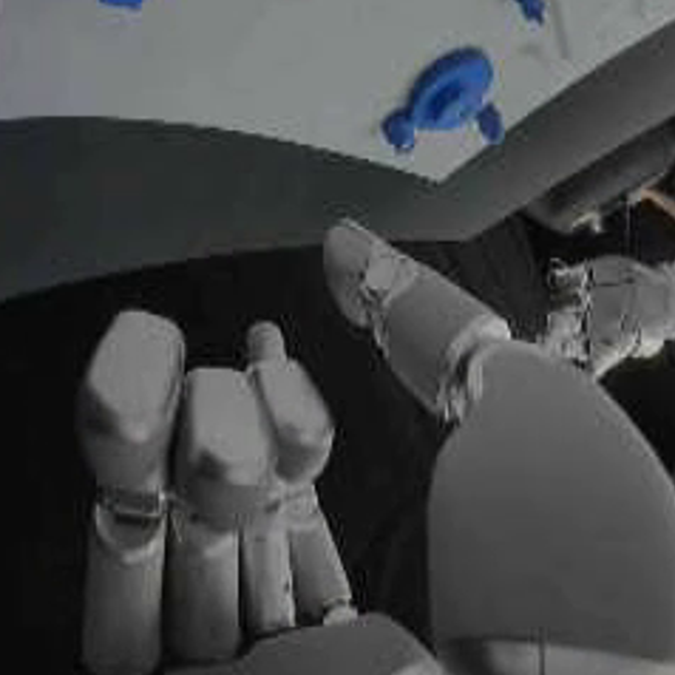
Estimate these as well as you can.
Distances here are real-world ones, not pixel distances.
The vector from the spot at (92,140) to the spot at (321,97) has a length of 12 cm.
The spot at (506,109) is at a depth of 30 cm.
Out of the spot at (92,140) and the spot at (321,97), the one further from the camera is the spot at (321,97).
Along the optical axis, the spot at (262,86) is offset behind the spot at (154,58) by 5 cm.
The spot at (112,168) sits 18 cm from the camera.
